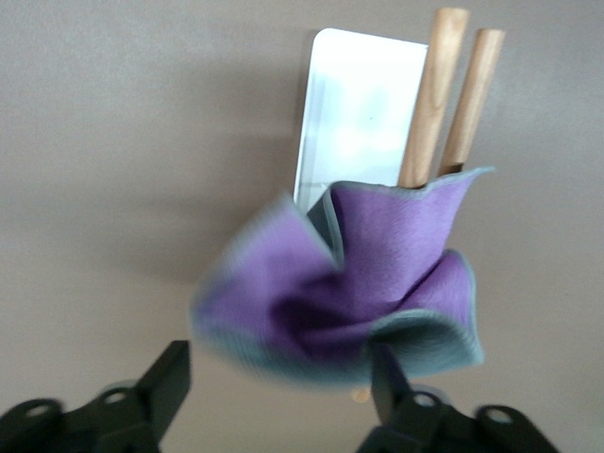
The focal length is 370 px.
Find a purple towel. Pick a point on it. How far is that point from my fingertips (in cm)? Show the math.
Where the fingertips would meet: at (282, 368), depth ≈ 16.4 cm
Purple towel: at (307, 288), depth ≈ 20.2 cm
Forward = object depth - fingertip depth = 20.2 - 16.4 = 3.8 cm
Right of the fingertips ≈ 1.2 cm
Down from the fingertips ≈ -3.0 cm
Straight-line distance = sqrt(forward^2 + right^2 + down^2) = sqrt(3.8^2 + 1.2^2 + (-3.0)^2) = 5.0 cm
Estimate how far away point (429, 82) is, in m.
0.176
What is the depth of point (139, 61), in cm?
26.0
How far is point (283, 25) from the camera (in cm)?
27.0
